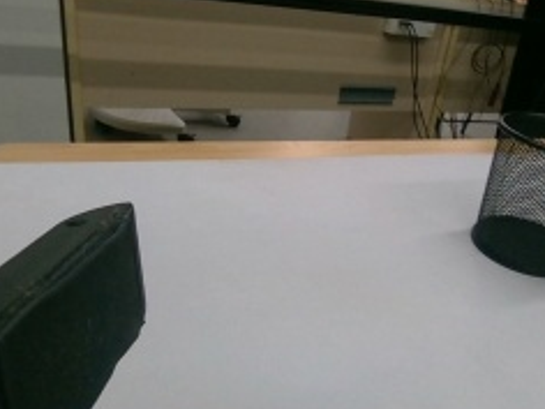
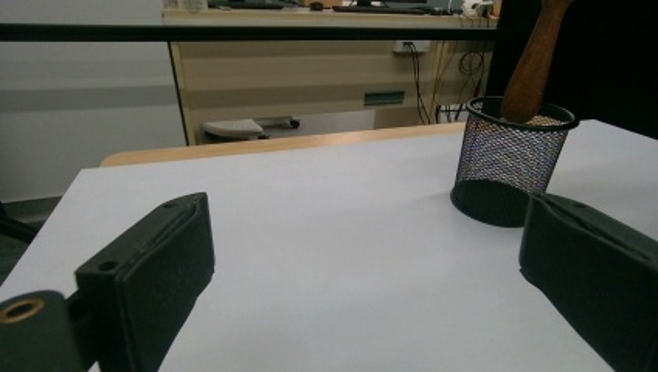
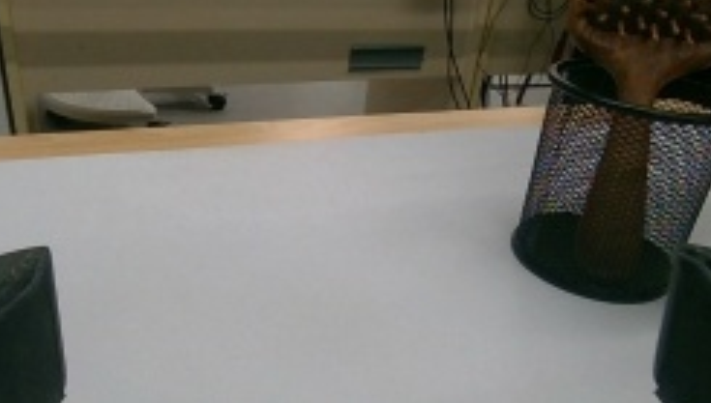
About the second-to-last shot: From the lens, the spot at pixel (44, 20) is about 102.9 cm away.
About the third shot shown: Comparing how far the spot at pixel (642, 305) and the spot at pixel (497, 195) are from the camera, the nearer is the spot at pixel (642, 305).
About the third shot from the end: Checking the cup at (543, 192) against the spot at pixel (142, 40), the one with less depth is the cup at (543, 192).
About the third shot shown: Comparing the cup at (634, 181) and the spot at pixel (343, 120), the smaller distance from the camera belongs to the cup at (634, 181).
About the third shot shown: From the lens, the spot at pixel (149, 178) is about 37.8 cm away.
